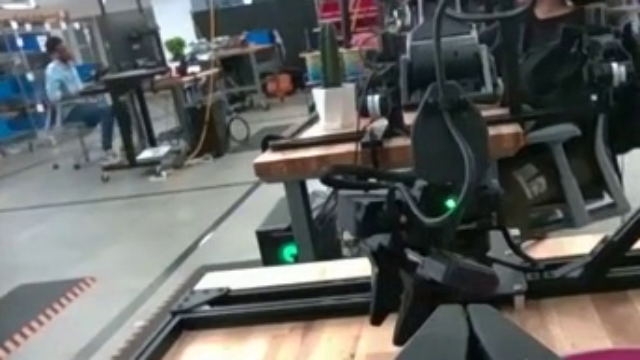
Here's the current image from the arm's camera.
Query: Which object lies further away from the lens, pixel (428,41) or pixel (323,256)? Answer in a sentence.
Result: Between pixel (428,41) and pixel (323,256), the more distant from the lens is pixel (323,256).
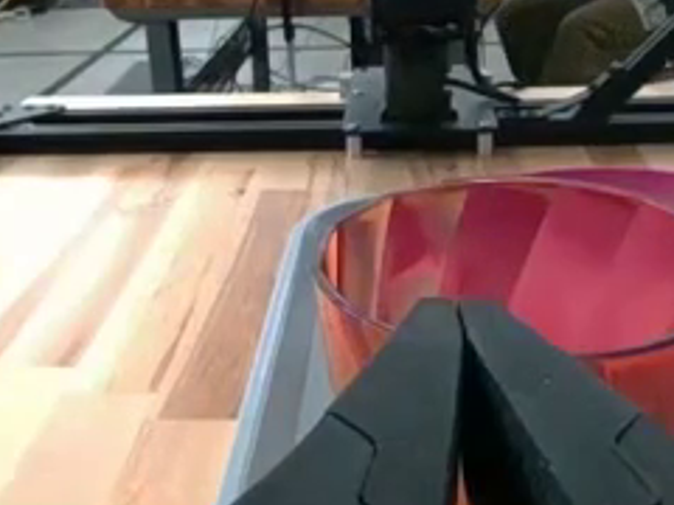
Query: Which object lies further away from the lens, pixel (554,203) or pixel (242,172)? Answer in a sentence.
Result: Between pixel (554,203) and pixel (242,172), the more distant from the lens is pixel (242,172).
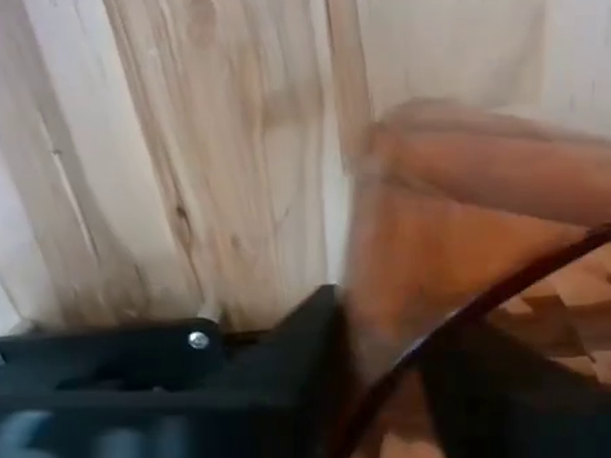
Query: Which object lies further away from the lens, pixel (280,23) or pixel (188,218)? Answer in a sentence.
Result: Between pixel (280,23) and pixel (188,218), the more distant from the lens is pixel (188,218).
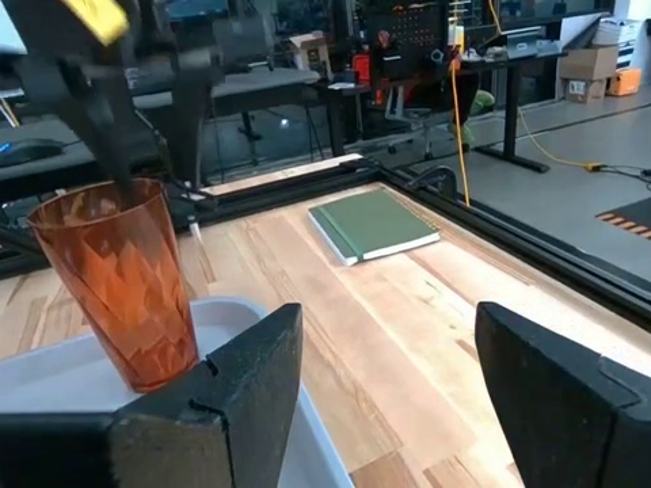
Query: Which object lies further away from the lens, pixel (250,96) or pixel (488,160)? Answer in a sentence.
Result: Between pixel (250,96) and pixel (488,160), the more distant from the lens is pixel (488,160).
